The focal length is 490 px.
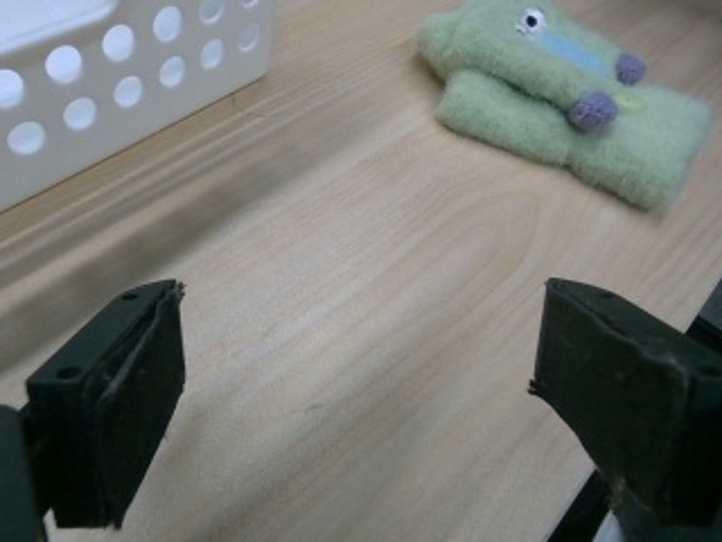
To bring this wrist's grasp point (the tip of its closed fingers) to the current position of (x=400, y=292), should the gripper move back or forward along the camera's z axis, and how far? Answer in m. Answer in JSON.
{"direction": "forward", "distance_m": 0.029}

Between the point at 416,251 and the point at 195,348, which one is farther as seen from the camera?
the point at 416,251

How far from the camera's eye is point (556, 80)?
177mm

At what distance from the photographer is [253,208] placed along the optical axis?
14.8 cm

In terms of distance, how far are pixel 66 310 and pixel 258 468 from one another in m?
0.063

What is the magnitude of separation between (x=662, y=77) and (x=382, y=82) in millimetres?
137

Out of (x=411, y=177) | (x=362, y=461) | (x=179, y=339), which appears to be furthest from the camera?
(x=411, y=177)

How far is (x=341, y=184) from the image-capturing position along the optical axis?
0.526 feet

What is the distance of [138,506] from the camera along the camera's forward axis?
100 millimetres

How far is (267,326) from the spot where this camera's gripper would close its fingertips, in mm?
30

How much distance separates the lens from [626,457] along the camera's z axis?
0.073 m

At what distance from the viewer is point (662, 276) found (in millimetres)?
168

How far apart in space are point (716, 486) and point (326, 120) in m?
0.148

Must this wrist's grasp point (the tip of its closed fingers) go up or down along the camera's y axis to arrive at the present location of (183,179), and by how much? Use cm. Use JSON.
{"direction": "up", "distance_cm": 3.6}

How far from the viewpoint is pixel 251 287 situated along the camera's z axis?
0.133 meters

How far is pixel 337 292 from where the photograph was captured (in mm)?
139

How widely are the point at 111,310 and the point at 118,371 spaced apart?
0.015 m

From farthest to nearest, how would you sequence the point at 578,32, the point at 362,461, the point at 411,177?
the point at 578,32, the point at 411,177, the point at 362,461

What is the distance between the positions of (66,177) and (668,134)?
20.0cm

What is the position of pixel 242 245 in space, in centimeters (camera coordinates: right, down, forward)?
(-3.5, -0.8, 14.0)

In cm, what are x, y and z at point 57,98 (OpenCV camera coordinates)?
(-7.6, -4.3, 11.6)

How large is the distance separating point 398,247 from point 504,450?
0.208ft

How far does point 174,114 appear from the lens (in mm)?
154

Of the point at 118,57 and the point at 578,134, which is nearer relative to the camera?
the point at 118,57

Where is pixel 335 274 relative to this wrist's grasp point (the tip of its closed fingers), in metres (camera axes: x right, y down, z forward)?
(-0.008, -0.007, 0.028)

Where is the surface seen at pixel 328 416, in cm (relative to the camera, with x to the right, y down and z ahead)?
(-0.8, 3.6, 12.0)
